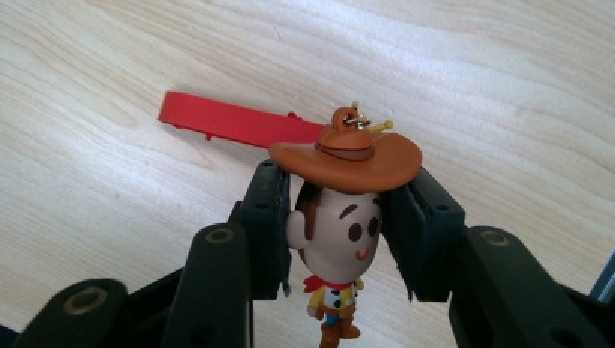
The camera sees the spot at 260,29 at a depth of 17.6 cm.
The vector from the spot at 86,135 to the spot at 105,41 has a length of 5.2 cm.
The camera is separated from the spot at 548,269 by 18.6 cm.
